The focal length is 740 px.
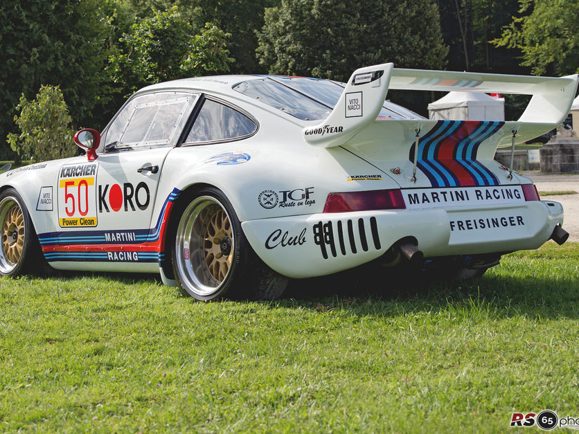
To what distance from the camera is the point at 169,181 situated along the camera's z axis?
4928mm

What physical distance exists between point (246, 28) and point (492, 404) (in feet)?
141

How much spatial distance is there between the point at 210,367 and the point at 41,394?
27.6 inches

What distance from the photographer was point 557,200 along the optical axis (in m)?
13.3

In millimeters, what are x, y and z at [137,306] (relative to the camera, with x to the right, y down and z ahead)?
(-936, 550, 4570)

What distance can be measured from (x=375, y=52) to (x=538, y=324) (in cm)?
3220

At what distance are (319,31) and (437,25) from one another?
18.9 ft

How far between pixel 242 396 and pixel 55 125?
36.7 ft

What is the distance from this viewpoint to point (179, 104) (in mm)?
5353

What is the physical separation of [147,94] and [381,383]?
3553 mm

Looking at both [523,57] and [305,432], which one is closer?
[305,432]

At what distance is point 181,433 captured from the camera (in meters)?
2.49

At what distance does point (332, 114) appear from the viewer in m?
4.14

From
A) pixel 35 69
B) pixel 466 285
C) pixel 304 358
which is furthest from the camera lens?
pixel 35 69

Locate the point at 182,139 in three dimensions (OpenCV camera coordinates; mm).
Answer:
(-739, -536, 5131)

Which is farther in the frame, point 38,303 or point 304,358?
point 38,303

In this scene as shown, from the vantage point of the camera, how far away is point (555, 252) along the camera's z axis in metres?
6.72

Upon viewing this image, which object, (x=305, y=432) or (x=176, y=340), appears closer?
(x=305, y=432)

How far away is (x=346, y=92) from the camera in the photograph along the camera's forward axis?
13.3ft

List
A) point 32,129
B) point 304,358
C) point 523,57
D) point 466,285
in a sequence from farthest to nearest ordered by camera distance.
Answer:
1. point 523,57
2. point 32,129
3. point 466,285
4. point 304,358

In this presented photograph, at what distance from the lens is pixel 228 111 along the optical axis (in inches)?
195

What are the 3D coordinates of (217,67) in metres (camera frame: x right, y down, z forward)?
(-1.97, -4.08, 20.29)

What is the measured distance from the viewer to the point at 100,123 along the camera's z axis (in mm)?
24639
